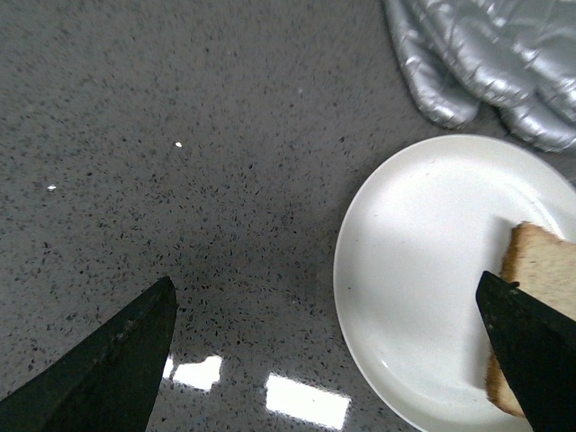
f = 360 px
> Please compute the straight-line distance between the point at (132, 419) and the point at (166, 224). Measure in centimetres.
15
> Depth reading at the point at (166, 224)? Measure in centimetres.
21
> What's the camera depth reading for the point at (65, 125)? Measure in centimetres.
22
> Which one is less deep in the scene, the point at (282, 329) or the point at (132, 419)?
point at (132, 419)
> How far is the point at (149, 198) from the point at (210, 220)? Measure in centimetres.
4
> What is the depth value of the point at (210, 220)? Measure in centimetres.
22
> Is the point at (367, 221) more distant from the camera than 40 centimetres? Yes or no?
no
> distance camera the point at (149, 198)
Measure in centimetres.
22
